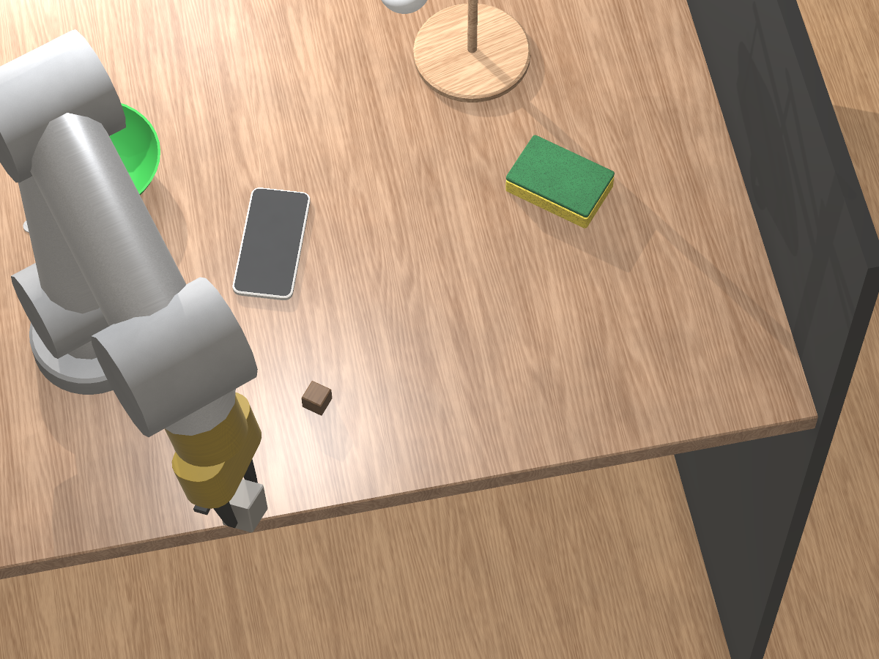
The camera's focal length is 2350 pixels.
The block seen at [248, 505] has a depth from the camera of two hundred thirty centimetres.
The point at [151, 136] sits two hundred seventy-seven centimetres from the camera.
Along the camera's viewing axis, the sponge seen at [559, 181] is two hundred seventy-five centimetres out.
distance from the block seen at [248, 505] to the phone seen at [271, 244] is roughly fifty-one centimetres
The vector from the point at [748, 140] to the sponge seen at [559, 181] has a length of twenty-two centimetres.
